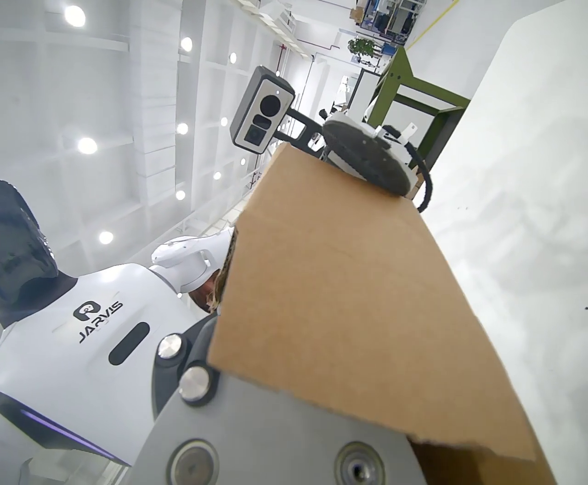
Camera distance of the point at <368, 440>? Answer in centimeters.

Close to 4.7 cm.

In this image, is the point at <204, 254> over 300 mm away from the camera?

yes

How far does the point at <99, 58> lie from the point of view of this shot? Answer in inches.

Maybe 115.2 in.

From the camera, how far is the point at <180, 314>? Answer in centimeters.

Maybe 39.5 cm.

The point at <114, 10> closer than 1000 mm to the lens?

no

